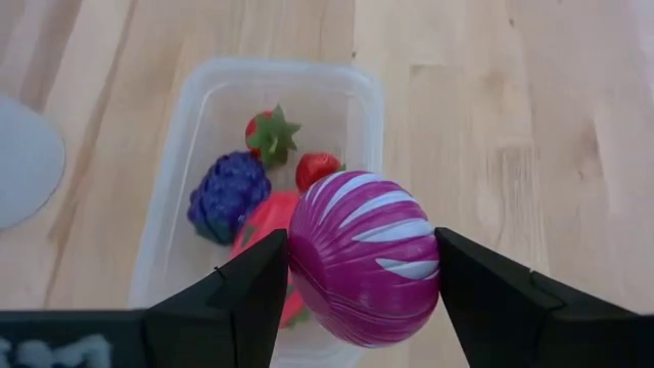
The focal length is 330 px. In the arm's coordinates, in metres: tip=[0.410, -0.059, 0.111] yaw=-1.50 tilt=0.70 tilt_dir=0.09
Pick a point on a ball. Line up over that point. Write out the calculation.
Ball: pixel (363, 258)
Going straight down, the gripper lands at: (358, 242)
Error right in the picture ≈ -0.001 m
Error up in the picture ≈ -0.008 m
Picture right, in the arm's axes = (cos(yaw), sin(yaw)) = (cos(-1.50), sin(-1.50)) = (0.071, -0.997)
Picture up, in the arm's axes = (-sin(yaw), cos(yaw)) = (0.997, 0.071)
Move = error right · picture right + error up · picture up = -0.001 · (0.071, -0.997) + (-0.008) · (0.997, 0.071) = (-0.008, 0.000) m
Goal = tip + move = (0.410, -0.059) + (-0.008, 0.000) = (0.402, -0.059) m
Distance to move = √((-0.008)² + 0.000²) = 0.008 m
Already lined up (within 0.02 m)? 0.008 < 0.02, so yes
